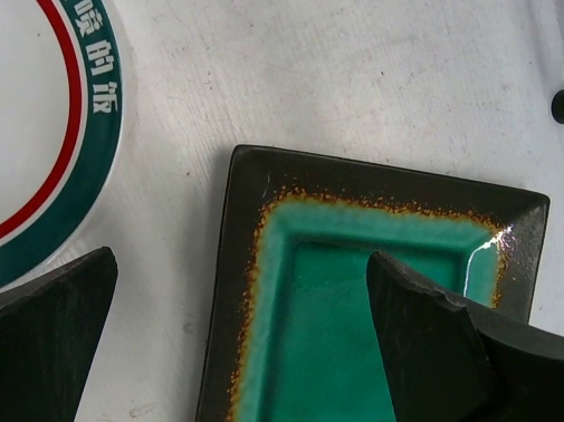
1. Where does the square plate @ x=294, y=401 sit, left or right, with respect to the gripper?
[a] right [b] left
a
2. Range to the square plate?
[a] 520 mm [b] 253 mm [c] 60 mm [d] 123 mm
b
